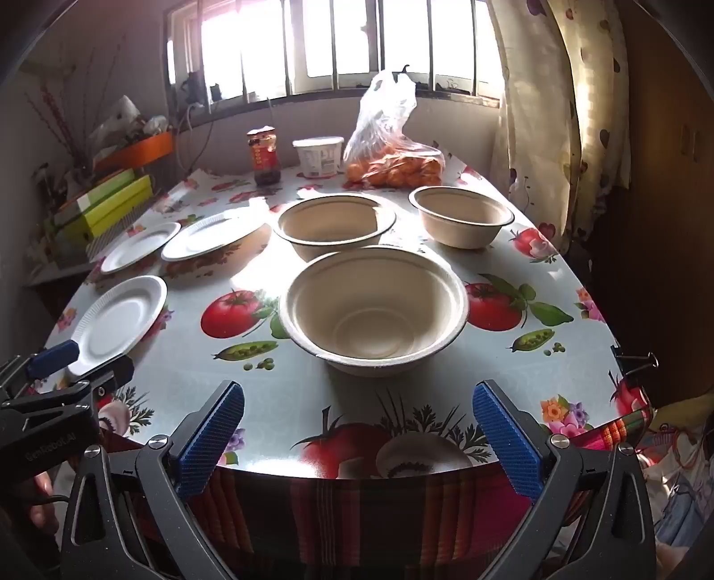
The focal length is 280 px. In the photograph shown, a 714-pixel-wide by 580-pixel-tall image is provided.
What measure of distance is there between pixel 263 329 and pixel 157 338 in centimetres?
12.2

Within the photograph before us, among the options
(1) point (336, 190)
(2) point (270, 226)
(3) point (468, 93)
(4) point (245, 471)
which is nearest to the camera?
(4) point (245, 471)

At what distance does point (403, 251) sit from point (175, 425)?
23.4cm

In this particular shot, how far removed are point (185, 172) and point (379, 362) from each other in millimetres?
966

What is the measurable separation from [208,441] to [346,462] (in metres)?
0.093

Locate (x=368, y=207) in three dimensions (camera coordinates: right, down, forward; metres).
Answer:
(0.015, -0.116, 0.318)

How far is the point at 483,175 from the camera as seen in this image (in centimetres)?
74.0

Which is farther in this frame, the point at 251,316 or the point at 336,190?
the point at 336,190

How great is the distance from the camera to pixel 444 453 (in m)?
0.140

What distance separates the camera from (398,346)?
0.209m

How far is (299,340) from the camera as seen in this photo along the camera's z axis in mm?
158

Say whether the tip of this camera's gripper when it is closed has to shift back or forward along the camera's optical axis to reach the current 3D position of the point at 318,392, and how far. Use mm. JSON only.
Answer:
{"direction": "forward", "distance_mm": 53}

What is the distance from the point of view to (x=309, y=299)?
0.694ft

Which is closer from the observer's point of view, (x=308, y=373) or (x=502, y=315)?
(x=308, y=373)

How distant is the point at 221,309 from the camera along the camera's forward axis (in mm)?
254

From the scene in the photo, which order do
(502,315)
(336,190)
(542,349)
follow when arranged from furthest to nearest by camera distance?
(336,190)
(502,315)
(542,349)

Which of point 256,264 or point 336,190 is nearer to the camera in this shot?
point 256,264

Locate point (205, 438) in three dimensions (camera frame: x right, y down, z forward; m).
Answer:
(-0.049, 0.044, 0.071)

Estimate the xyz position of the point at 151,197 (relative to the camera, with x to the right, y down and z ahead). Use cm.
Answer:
(-62.4, -32.0, 61.6)

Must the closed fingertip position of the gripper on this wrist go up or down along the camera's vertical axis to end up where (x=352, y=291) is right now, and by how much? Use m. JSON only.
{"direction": "up", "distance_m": 0.047}

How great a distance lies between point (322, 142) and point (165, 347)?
515mm

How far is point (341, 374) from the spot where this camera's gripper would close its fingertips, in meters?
0.067

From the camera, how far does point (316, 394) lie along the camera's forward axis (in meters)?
0.182

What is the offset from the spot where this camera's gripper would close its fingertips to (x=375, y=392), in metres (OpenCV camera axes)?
(0.012, 0.025, 0.052)

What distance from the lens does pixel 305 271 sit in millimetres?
216

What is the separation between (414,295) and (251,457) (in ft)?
0.575

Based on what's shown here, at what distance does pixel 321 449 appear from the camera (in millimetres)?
149
